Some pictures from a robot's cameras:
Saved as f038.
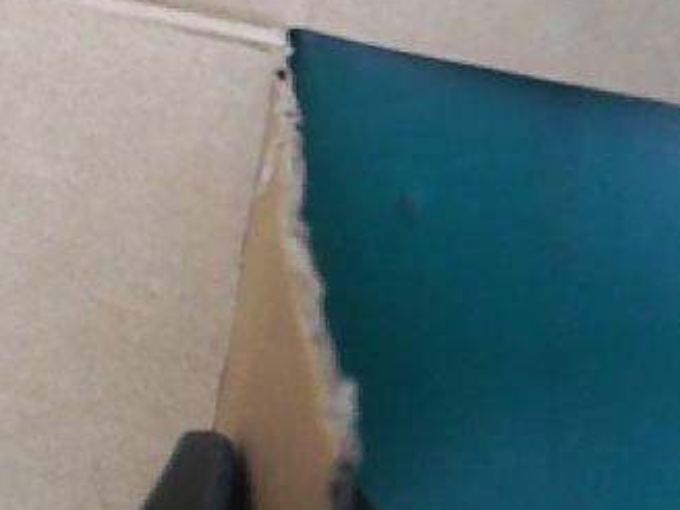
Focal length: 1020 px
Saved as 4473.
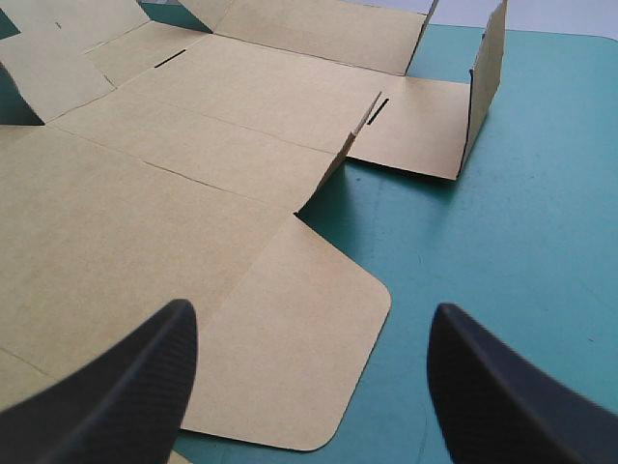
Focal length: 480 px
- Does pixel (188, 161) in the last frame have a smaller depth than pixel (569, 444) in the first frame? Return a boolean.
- False
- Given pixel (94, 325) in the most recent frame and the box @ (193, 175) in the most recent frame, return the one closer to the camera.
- Pixel (94, 325) in the most recent frame
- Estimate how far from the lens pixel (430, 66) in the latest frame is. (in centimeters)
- 59.2 cm
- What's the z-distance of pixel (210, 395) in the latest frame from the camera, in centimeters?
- 27.3 cm
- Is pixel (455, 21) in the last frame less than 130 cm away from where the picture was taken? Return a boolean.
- True
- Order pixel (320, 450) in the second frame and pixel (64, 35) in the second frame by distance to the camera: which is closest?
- Pixel (320, 450) in the second frame
